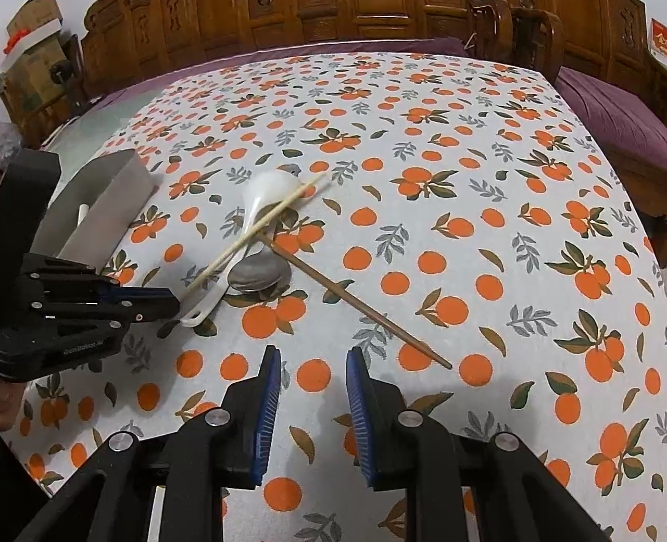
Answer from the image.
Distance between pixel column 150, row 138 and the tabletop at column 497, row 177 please Estimated: 51cm.
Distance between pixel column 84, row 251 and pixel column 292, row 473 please Estimated: 27cm.
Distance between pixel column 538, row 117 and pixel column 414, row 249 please Estimated: 32cm.
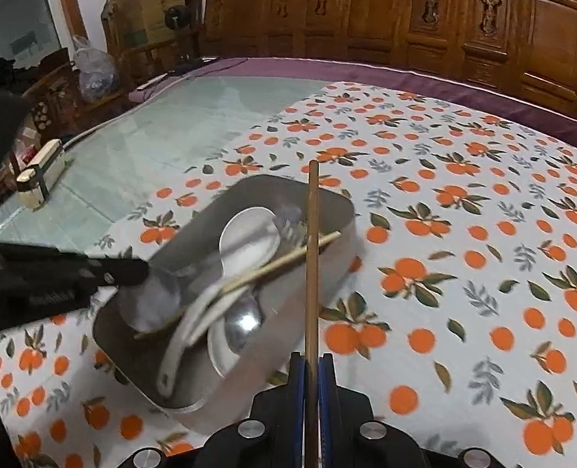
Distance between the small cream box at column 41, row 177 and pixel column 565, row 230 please Estimated: 84cm.
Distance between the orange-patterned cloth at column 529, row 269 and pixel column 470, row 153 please Estimated: 21cm.
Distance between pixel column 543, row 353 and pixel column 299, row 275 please Estimated: 21cm.
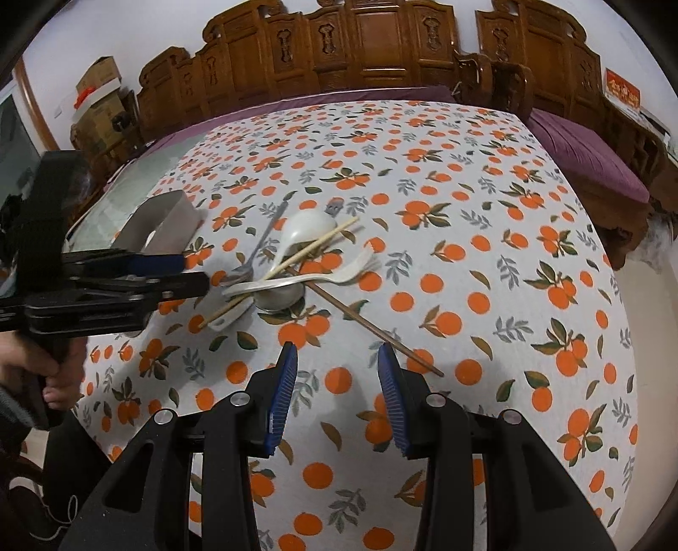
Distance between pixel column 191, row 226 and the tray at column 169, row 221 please Estimated: 4cm.
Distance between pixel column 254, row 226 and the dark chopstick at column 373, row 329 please Estimated: 20cm.
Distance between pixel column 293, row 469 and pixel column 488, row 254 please Estimated: 25cm.
